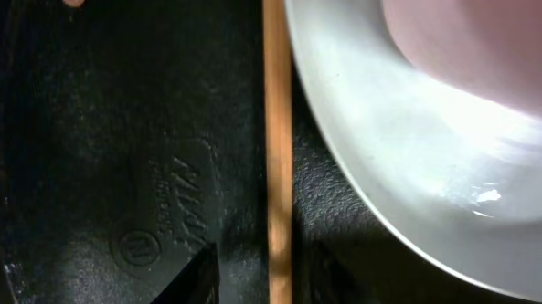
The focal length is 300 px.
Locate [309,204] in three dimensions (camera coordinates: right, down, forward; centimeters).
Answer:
(1.3, 1.8, 10.1)

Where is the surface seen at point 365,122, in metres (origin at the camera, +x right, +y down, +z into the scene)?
(0.029, -0.009, 0.093)

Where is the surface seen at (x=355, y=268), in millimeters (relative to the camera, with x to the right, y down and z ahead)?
(30, 42, 107)

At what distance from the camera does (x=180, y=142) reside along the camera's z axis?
94 millimetres

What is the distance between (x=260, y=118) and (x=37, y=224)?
8.2 cm

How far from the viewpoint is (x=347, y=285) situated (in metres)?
0.068

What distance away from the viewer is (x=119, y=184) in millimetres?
95

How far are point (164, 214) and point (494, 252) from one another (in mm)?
108

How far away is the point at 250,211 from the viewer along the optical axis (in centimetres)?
10.0

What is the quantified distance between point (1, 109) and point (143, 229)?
0.184 feet

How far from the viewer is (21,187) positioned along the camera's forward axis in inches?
3.68

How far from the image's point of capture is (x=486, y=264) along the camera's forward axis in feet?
0.306

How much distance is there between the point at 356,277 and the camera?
0.352 feet

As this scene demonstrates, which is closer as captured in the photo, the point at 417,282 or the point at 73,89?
the point at 73,89

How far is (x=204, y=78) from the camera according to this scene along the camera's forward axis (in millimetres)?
90

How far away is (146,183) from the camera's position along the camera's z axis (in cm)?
9.6

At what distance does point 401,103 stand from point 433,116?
1.1cm
